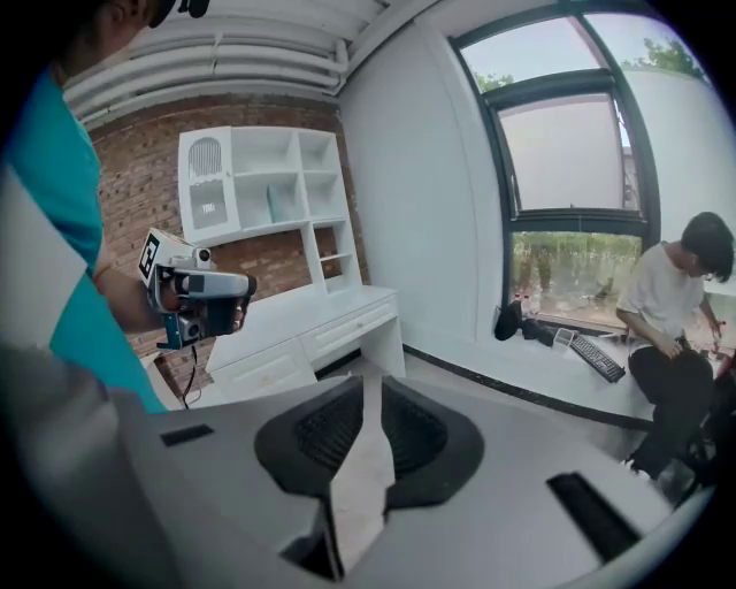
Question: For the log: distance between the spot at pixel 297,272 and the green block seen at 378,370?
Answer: No green block in view, so I can't say.

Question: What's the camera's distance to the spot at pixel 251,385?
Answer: around 58.9 cm

